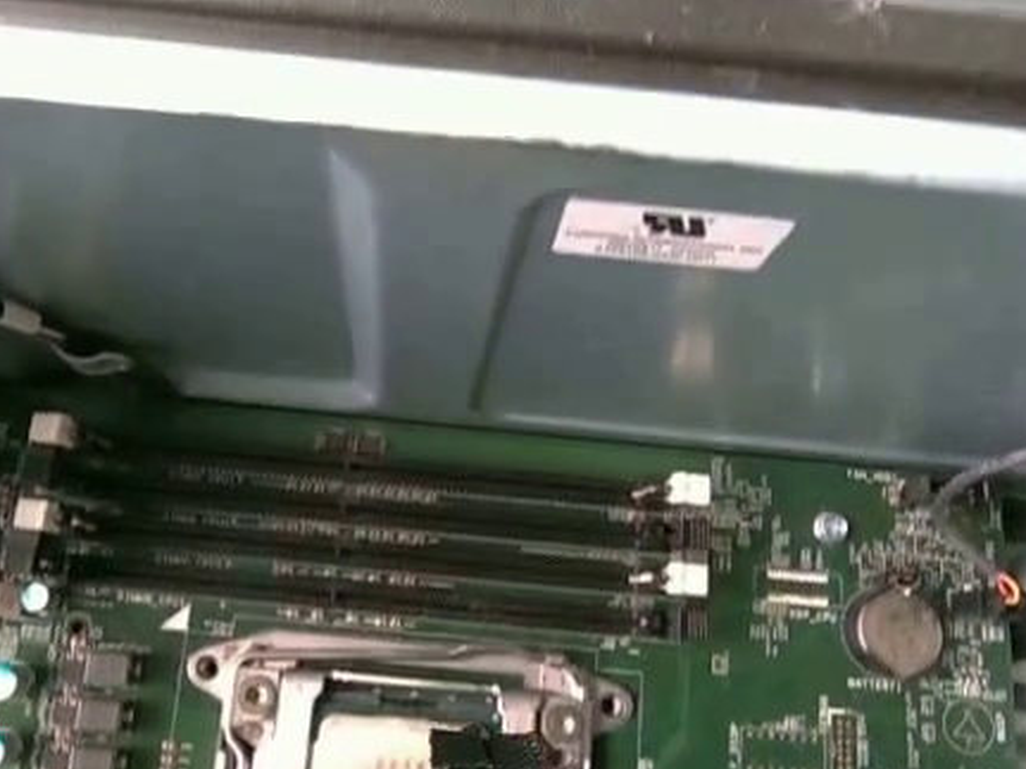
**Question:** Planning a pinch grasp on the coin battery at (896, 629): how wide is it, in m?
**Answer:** about 0.02 metres

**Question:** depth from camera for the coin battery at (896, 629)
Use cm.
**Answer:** about 22 centimetres

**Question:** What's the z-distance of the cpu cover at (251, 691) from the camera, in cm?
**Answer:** about 21 centimetres

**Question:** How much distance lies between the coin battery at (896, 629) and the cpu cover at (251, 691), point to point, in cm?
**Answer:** about 15 centimetres

